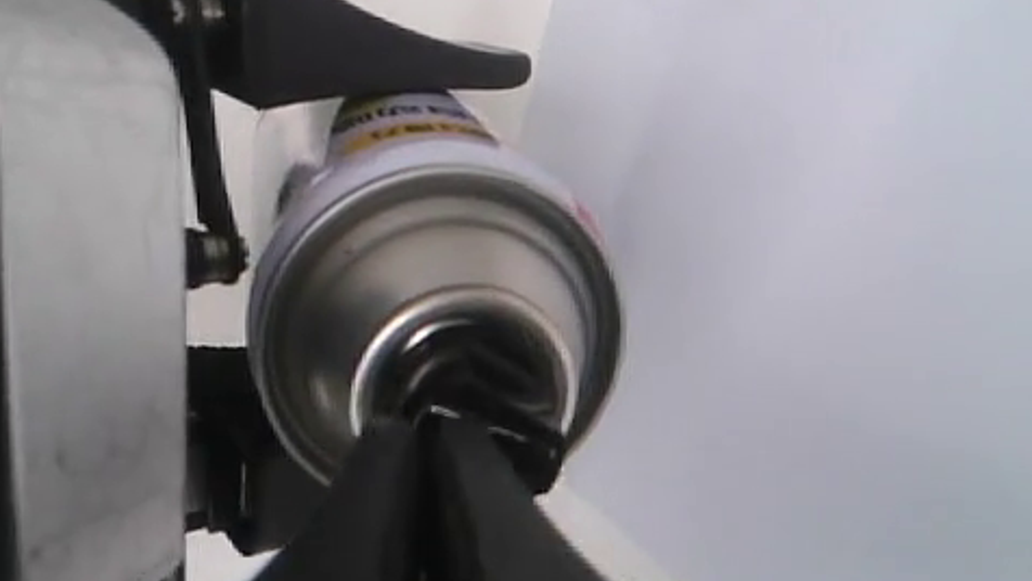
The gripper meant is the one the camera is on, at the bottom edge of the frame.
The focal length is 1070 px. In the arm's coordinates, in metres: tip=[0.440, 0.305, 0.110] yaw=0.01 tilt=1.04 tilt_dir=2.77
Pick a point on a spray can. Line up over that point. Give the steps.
Spray can: pixel (421, 248)
Spot straight below the gripper: (996, 451)
Gap right in the image ~ -0.038 m
Gap up in the image ~ 0.034 m
Image right, in the arm's axes = (cos(yaw), sin(yaw)) = (cos(0.01), sin(0.01)) = (1.000, 0.010)
Image up, in the arm's axes = (-sin(yaw), cos(yaw)) = (-0.010, 1.000)
Move = gap right * image right + gap up * image up = -0.038 * (1.000, 0.010) + 0.034 * (-0.010, 1.000) = (-0.038, 0.034) m
New position = tip + move = (0.440, 0.305) + (-0.038, 0.034) = (0.402, 0.339) m
Distance to move = sqrt((-0.038)**2 + 0.034**2) = 0.051 m
Lined up to begin with (within 0.02 m)? 0.051 >= 0.02, so no
